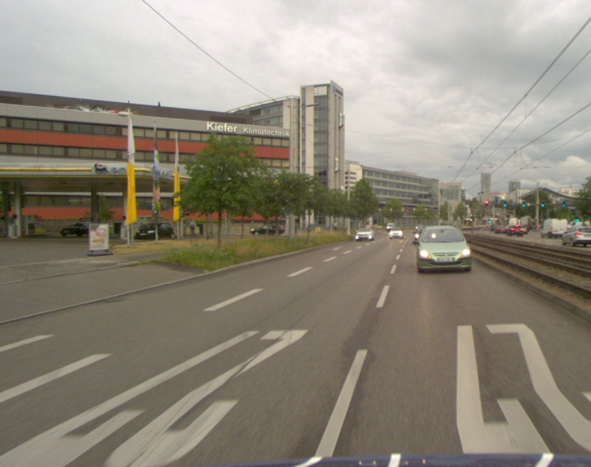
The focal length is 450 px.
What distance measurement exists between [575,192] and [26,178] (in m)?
68.9

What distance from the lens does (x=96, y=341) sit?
26.3 ft

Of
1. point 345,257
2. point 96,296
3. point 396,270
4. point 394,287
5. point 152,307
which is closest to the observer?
point 152,307

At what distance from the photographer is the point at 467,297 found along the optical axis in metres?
9.52

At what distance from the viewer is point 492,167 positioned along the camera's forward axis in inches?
1191

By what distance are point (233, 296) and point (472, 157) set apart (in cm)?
2451

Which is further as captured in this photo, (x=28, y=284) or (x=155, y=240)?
(x=155, y=240)

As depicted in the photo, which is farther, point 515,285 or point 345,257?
point 345,257

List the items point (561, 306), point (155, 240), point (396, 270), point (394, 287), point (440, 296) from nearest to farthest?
1. point (561, 306)
2. point (440, 296)
3. point (394, 287)
4. point (396, 270)
5. point (155, 240)

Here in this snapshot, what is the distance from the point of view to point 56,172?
1489 inches

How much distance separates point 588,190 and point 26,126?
88.1 meters

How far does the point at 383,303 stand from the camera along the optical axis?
31.5 feet

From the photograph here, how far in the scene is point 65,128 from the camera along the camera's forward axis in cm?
8301

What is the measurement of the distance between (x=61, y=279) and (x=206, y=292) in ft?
16.8

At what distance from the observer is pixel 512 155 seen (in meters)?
31.0

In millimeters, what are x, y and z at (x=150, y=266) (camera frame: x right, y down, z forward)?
(-5296, 1299, 19523)

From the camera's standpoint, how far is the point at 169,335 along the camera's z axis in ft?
26.5

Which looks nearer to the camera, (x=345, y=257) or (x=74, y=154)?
(x=345, y=257)

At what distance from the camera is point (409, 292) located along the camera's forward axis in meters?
10.9

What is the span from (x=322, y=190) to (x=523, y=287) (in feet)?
98.0

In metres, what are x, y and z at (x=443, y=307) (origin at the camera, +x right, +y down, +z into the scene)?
(3.04, 1.51, 8.69)

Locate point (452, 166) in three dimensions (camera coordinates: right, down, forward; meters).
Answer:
(11.65, -4.87, 31.17)

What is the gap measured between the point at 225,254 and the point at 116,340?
13449mm
